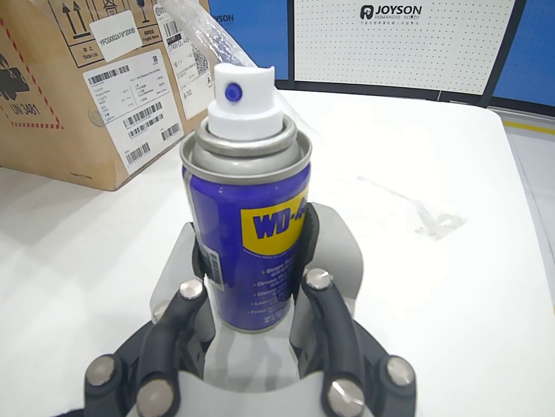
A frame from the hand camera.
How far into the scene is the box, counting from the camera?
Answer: 18.6 centimetres
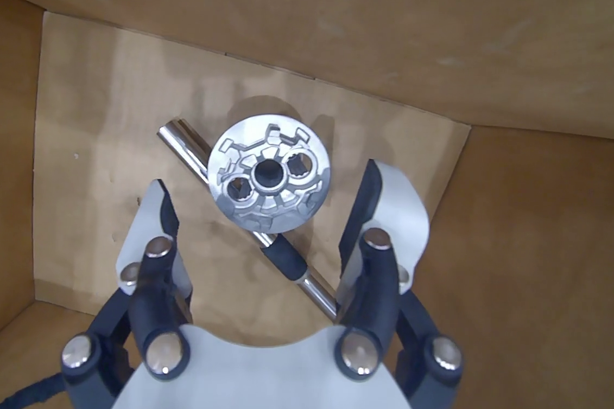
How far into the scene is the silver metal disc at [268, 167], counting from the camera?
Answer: 12.7 centimetres
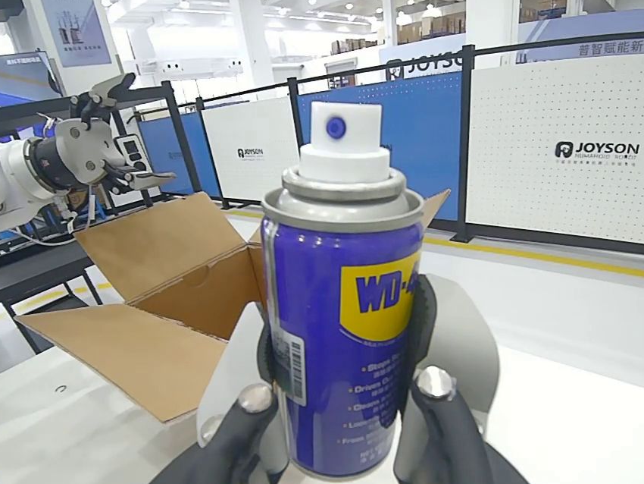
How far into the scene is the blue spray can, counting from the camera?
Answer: 8.1 centimetres
